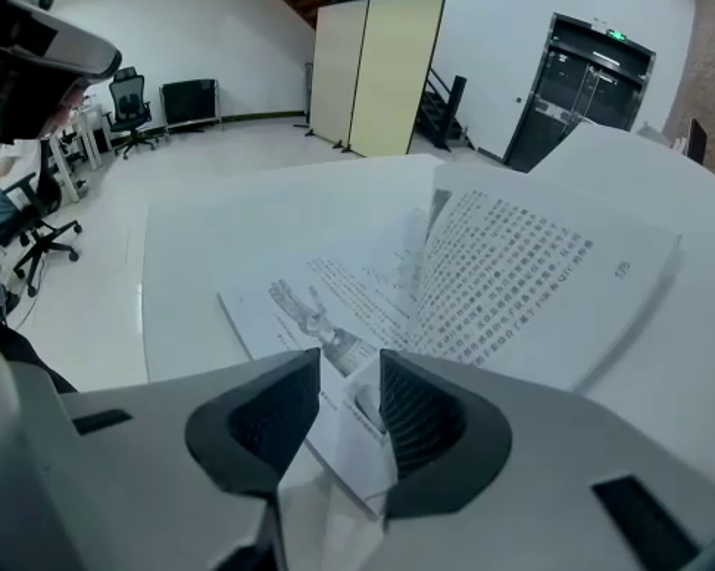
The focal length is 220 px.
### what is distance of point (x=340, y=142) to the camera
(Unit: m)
2.494

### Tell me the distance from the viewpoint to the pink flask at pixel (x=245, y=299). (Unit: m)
can't see any pink flask

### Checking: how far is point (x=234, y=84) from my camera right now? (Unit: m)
2.372

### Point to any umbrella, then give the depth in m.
not visible

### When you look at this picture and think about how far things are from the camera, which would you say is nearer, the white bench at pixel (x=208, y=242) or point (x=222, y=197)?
white bench at pixel (x=208, y=242)

